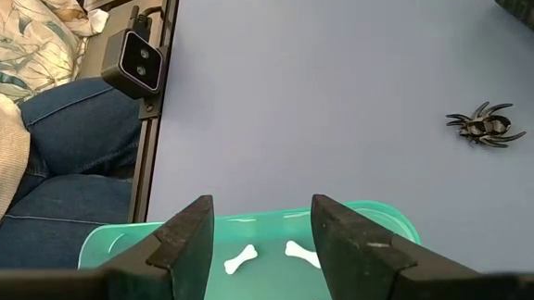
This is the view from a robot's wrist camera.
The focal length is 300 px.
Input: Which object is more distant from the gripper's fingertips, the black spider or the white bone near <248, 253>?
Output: the black spider
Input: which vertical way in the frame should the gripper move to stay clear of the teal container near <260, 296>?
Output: up
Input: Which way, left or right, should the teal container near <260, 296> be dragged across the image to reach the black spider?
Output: right
